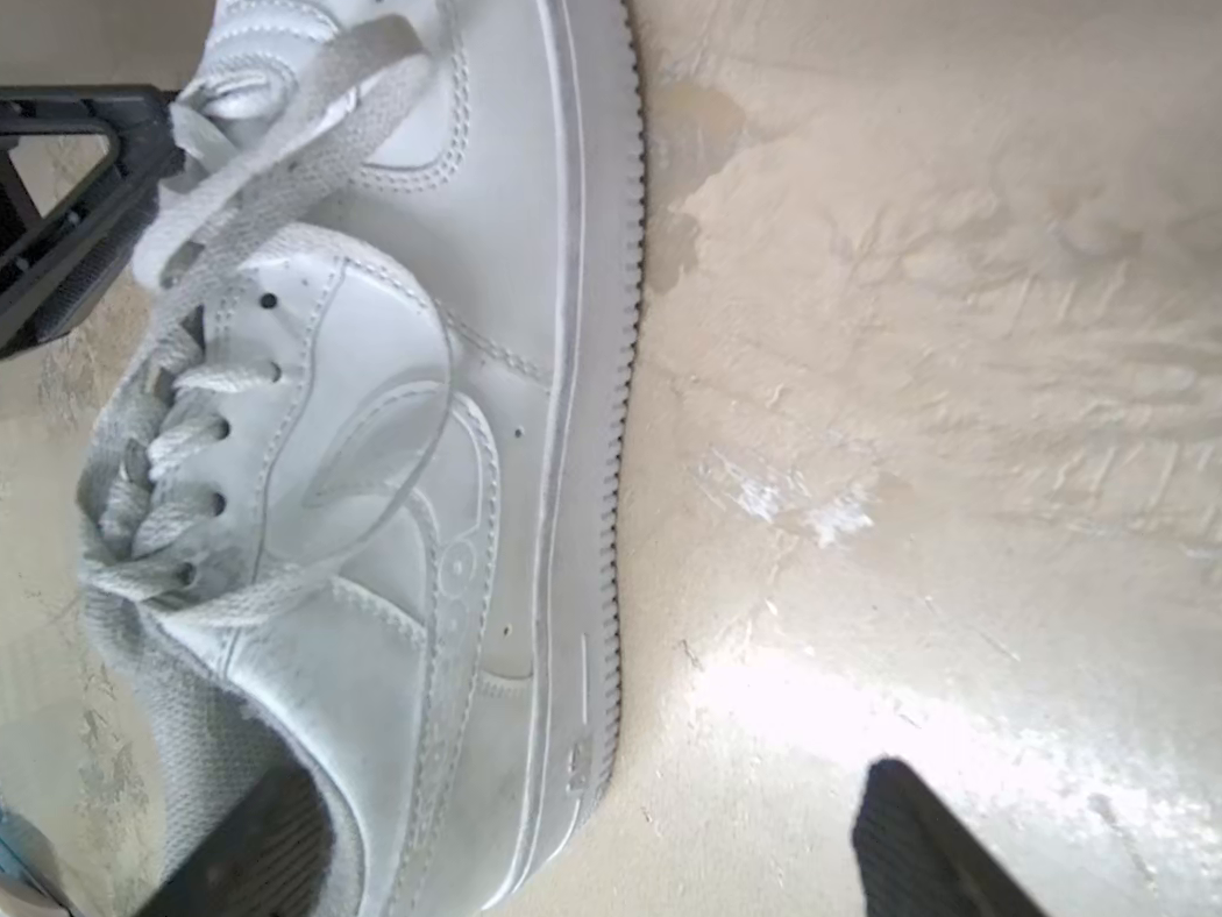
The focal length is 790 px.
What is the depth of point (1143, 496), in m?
0.143
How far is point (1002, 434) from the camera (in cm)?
15.5
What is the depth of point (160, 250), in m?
0.160
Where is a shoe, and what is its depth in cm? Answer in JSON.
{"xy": [346, 487], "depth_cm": 15.5}
